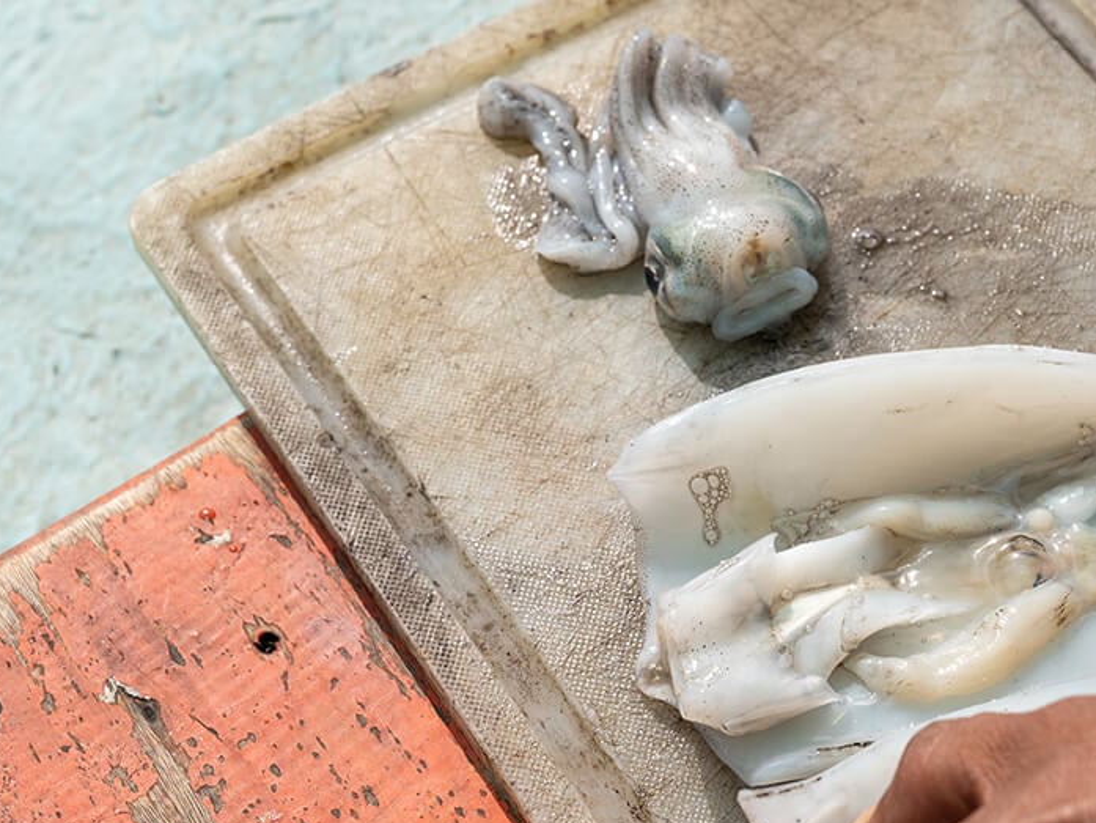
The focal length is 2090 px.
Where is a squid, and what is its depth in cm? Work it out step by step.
Location: (669, 189)
Opposite edges: (491, 79), (810, 298)
Size in pixels = sqrt((810 - 491)**2 + (298 - 79)**2) = 387 px
Actual size ~ 9.5 cm
Distance from the camera = focal length * actual size / size in pixels = 2090 * 9.5 / 387 = 51.3 cm
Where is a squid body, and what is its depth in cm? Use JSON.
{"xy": [964, 540], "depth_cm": 46.5}
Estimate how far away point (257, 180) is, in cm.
52.8
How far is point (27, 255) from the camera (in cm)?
68.6
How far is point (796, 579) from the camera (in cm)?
45.6
